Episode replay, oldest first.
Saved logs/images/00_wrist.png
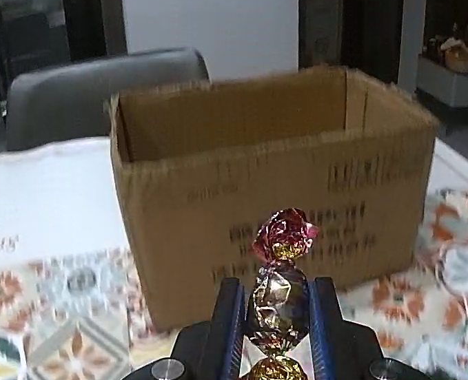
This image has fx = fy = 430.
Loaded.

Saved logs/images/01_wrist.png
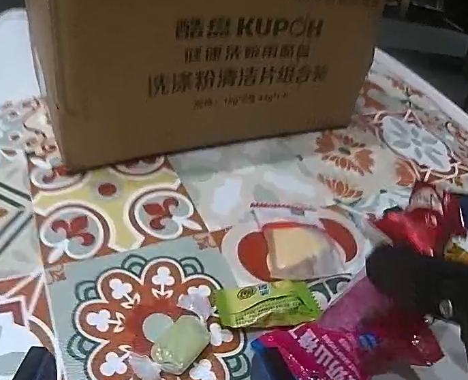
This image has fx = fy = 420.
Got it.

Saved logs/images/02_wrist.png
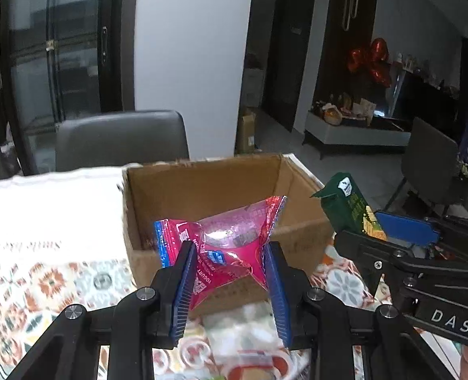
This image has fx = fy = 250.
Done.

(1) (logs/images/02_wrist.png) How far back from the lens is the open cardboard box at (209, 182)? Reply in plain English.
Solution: The distance between the lens and the open cardboard box at (209, 182) is 34.7 centimeters.
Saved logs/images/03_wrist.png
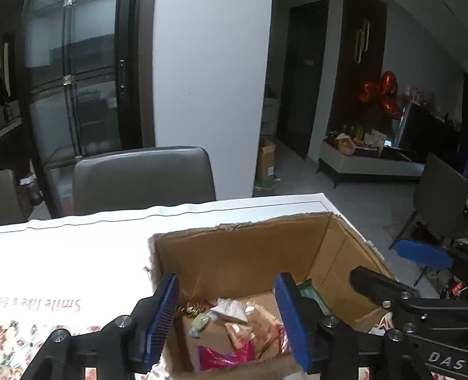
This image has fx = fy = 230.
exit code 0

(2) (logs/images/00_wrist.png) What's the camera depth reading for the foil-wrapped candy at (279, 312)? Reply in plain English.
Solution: The camera depth at the foil-wrapped candy at (279, 312) is 11.8 centimeters.
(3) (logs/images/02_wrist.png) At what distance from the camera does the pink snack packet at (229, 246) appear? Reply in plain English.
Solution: From the lens, the pink snack packet at (229, 246) is about 12.9 centimeters away.
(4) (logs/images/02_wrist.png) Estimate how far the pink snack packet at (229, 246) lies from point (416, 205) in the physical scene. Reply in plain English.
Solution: The distance of point (416, 205) from the pink snack packet at (229, 246) is about 215.7 centimeters.
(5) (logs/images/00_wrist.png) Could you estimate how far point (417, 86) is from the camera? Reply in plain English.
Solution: The distance from the camera to point (417, 86) is 244.5 centimeters.
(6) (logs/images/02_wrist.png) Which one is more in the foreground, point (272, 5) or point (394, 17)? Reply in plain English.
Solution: Comparing how far point (272, 5) and point (394, 17) are from the camera, the nearer is point (394, 17).
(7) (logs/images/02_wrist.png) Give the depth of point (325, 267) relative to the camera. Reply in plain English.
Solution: Point (325, 267) appears at a camera distance of 38.6 centimeters.
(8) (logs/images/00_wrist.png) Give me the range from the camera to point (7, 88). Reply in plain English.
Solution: The camera is separated from point (7, 88) by 140.2 centimeters.
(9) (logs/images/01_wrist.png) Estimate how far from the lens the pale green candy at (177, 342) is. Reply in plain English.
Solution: The pale green candy at (177, 342) has a depth from the camera of 16.5 centimeters.
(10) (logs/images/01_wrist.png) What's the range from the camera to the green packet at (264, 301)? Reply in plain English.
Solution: Measured from the camera, the green packet at (264, 301) is 18.5 centimeters away.
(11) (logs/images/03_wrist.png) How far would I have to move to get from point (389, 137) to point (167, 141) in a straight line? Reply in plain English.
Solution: Between point (389, 137) and point (167, 141), the distance is 274.7 centimeters.
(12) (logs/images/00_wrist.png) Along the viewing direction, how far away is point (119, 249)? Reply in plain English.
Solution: Measured from the camera, point (119, 249) is 42.6 centimeters away.
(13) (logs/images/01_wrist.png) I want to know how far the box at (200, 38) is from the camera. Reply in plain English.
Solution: Seen from the camera, the box at (200, 38) lies at a depth of 22.9 centimeters.
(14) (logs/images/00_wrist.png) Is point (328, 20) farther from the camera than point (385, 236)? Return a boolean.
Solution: true
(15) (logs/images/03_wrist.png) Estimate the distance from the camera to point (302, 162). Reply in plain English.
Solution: The depth of point (302, 162) is 273.5 centimeters.
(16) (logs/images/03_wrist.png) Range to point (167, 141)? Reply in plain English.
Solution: The camera is separated from point (167, 141) by 121.7 centimeters.
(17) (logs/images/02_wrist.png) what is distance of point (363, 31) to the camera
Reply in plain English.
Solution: Point (363, 31) appears at a camera distance of 194.8 centimeters.
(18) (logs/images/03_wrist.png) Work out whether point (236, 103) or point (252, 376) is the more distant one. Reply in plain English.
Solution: Between point (236, 103) and point (252, 376), the one lying at greater depth is point (236, 103).
